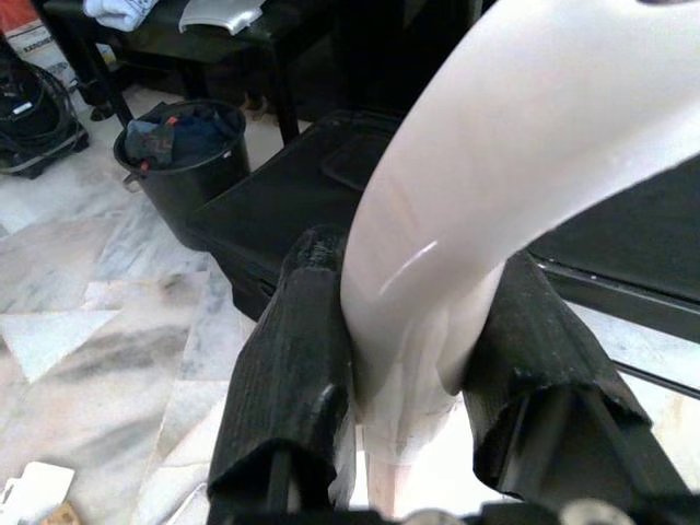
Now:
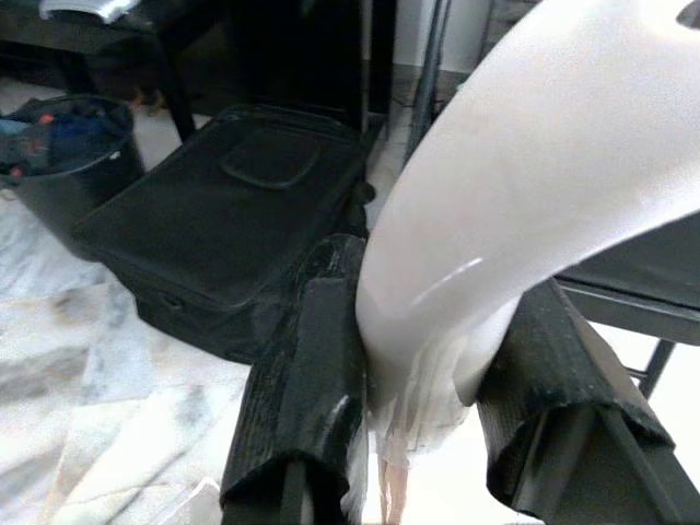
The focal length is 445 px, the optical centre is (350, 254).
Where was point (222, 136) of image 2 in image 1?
[322, 140]
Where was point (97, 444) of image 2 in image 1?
[192, 416]
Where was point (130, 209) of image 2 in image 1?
[237, 203]
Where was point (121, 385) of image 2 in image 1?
[215, 365]
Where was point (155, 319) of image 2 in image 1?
[248, 308]
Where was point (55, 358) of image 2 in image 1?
[161, 334]
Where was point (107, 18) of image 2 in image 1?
[232, 30]
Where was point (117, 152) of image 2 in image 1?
[229, 152]
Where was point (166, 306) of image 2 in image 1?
[263, 296]
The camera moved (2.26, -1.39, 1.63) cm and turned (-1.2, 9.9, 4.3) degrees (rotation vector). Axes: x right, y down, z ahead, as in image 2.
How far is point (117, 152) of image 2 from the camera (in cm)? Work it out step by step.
Match in image 1: (229, 152)
Lens distortion: small
Without the rotation = (229, 152) rotated by (1.2, -9.9, -4.3) degrees = (132, 148)
Shift in x = 132 - 117 = 15 px
Pixels from centre = 132 - 350 = -218 px
Depth = (focal length * move right - pixels from centre * move ahead) / shift = (445 * 2.26 - (-218) * 1.63) / 15 = (1005.7 - (-355.34)) / 15 = 1361.04 / 15 = 90.7 cm
